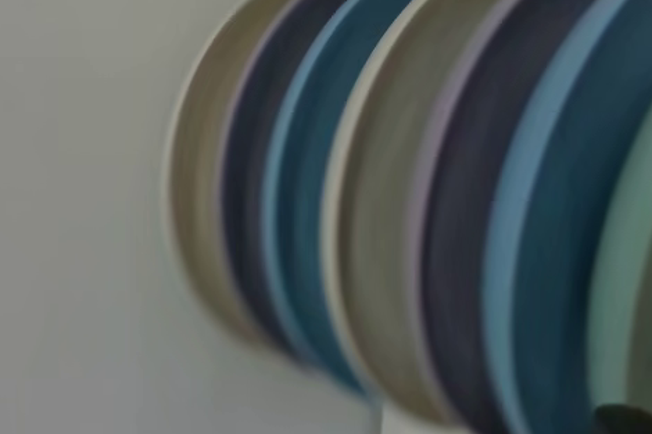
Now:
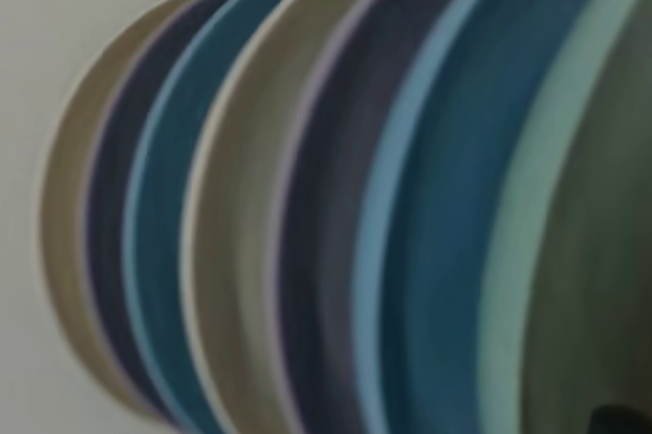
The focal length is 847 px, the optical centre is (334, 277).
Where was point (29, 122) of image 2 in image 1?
[147, 52]
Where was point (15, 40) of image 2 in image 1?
out of view
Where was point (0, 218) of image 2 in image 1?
[109, 132]
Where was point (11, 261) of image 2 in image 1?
[111, 172]
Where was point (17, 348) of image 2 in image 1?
[103, 252]
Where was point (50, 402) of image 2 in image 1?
[123, 306]
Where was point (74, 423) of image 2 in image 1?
[139, 329]
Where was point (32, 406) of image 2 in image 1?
[107, 307]
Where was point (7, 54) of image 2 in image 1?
out of view
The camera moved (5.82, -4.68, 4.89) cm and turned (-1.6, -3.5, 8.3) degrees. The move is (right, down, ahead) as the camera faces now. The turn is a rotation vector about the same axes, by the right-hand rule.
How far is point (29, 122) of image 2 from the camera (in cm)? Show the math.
Same point in image 1: (147, 52)
Lens distortion: small
Corrected for the turn = (147, 52) rotated by (1.6, 3.5, -8.3) degrees = (167, 55)
Disparity in x = 167 - 29 = 138 px
Pixels from centre = 167 - 334 = -167 px
Depth = (focal length * move right - pixels from centre * move ahead) / disparity = (847 * 5.82 - (-167) * 4.89) / 138 = (4929.54 - (-816.63)) / 138 = 5746.17 / 138 = 41.6 cm
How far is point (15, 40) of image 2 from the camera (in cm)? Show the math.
Same point in image 1: out of view, so can't triangulate
Depth by eye: about 41.6 cm
